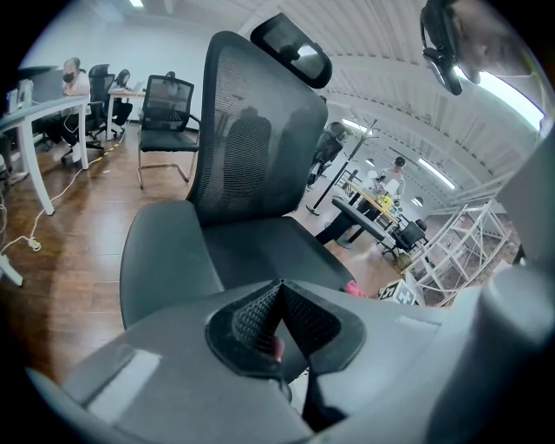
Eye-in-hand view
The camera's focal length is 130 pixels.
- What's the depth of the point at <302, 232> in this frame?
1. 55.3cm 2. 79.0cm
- 1
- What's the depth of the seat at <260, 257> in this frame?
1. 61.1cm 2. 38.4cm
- 2
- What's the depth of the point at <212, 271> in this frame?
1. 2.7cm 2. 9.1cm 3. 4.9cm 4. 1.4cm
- 2
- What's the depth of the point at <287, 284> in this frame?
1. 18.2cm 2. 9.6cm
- 2
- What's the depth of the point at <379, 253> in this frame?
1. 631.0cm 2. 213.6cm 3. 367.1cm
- 2
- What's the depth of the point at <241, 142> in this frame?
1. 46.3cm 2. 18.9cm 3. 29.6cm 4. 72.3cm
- 3
